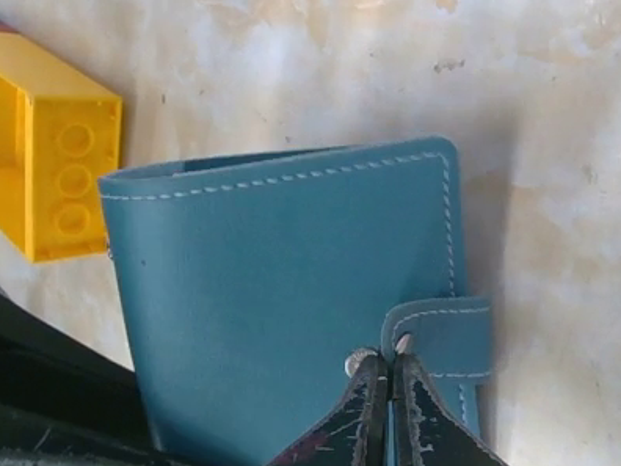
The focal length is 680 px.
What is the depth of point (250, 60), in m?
0.21
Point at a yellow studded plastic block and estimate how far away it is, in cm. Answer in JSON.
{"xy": [30, 116], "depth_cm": 23.1}
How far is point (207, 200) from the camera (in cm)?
13.7
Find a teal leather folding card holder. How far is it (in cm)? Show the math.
Pixel: (287, 253)
Edge pixels: (127, 332), (466, 270)
Apparent span = √((466 − 127)² + (332 − 270)²) = 345 px
Physical span ≈ 7.7 cm
Distance from the camera = focal length × physical span / apparent span = 680 × 7.7 / 345 = 15.2 cm
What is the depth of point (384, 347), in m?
0.15
